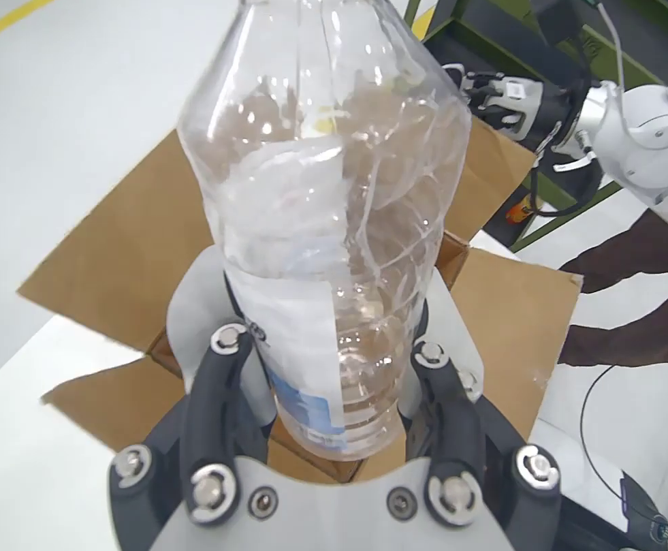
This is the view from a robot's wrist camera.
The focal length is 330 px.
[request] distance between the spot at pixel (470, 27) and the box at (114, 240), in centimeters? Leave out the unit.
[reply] 123.7
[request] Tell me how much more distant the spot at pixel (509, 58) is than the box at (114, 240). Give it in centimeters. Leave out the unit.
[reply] 71.1
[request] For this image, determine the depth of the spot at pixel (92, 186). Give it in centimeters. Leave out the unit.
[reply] 114.8
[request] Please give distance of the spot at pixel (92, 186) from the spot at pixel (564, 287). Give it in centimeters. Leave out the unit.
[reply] 142.4
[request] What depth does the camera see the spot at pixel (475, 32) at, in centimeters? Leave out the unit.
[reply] 99.9
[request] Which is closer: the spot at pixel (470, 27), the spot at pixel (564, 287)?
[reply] spot at pixel (564, 287)
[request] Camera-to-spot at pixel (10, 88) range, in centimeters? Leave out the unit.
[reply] 123.0
